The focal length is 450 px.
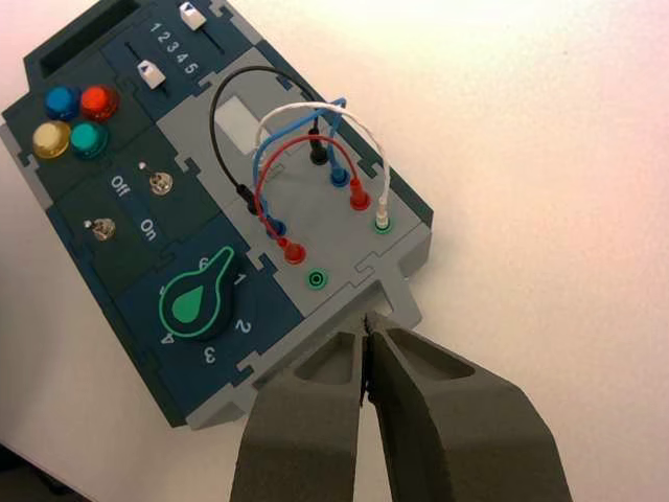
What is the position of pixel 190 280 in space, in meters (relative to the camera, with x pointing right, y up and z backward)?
(-0.092, -0.019, -0.285)

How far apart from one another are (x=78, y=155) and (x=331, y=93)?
0.747 feet

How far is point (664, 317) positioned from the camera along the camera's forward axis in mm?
330

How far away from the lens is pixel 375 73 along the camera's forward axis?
16.85 inches

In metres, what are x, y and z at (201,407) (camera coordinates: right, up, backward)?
(-0.085, -0.099, -0.284)

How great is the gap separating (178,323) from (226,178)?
0.110m

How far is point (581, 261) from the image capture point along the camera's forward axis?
351 mm

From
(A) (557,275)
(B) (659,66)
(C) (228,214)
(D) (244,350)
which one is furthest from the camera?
(B) (659,66)

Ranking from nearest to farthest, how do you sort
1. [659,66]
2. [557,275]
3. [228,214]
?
1. [228,214]
2. [557,275]
3. [659,66]

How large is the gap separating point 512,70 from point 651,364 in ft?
0.895

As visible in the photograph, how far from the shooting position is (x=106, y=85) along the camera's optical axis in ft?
1.200

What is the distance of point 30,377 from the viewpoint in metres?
0.403

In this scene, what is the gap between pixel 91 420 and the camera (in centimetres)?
38.2

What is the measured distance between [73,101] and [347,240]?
0.259 metres

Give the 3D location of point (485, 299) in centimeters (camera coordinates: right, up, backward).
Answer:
(12.1, -3.9, -35.5)

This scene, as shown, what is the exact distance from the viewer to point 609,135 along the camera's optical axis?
374 millimetres

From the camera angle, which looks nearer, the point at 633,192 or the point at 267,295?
the point at 267,295

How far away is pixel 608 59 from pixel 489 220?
0.189 m

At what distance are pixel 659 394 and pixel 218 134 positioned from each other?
0.377 m

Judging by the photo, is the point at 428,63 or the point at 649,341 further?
the point at 428,63

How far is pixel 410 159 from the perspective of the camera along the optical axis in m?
0.398

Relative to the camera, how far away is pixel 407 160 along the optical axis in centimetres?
39.8

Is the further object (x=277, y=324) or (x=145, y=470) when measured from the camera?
(x=145, y=470)
